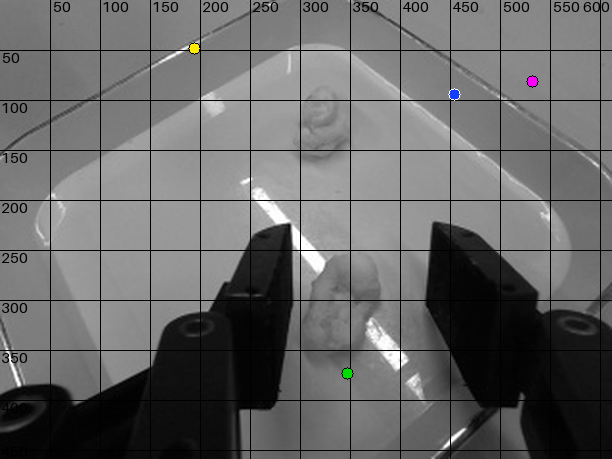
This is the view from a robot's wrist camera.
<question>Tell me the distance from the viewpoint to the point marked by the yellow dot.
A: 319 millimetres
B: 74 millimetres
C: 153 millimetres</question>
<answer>C</answer>
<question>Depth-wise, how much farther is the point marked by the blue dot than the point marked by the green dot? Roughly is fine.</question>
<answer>28 millimetres</answer>
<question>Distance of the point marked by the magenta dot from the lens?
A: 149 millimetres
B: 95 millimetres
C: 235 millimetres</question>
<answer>A</answer>
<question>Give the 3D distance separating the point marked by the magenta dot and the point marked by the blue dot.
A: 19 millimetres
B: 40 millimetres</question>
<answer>B</answer>
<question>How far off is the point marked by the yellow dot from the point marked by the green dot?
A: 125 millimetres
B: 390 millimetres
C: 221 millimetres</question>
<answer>A</answer>
